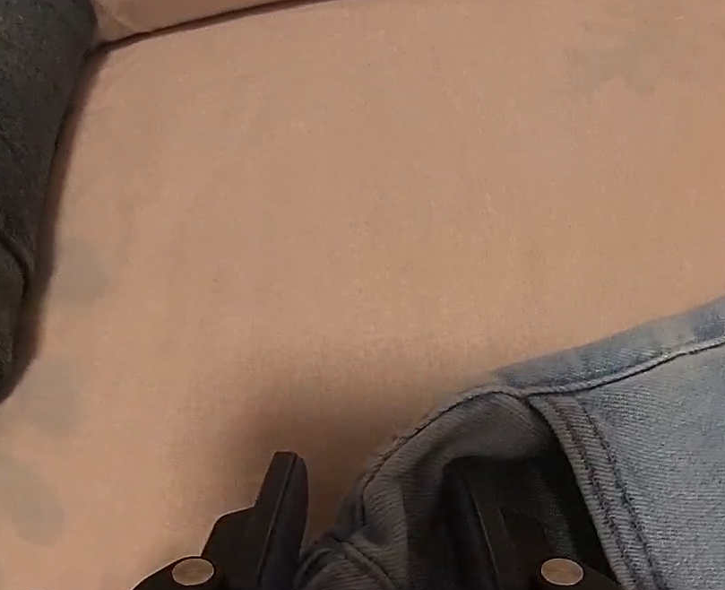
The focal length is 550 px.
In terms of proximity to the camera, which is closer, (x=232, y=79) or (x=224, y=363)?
(x=224, y=363)

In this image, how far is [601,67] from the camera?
7.05 inches

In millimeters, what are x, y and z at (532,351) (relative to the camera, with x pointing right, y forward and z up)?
(41, 129, -13)

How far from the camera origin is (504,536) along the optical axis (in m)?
0.084

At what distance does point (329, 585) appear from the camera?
0.299 feet

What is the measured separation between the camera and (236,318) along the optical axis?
14.9cm

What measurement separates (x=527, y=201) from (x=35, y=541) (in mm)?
171

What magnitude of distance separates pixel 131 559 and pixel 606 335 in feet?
0.431

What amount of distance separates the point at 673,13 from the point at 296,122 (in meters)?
0.172

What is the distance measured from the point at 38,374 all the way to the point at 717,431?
19.0 cm

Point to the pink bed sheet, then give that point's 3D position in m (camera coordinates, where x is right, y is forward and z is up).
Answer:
(340,206), at (-0.006, 0.164, 0.026)

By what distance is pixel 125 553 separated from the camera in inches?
4.69

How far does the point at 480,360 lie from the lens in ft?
0.428

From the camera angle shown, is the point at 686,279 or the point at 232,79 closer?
the point at 686,279

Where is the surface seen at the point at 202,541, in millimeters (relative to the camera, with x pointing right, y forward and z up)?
(-39, 119, -58)

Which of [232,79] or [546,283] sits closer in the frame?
[546,283]

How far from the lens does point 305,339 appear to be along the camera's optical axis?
0.467ft

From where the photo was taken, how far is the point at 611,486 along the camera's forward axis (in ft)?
0.324
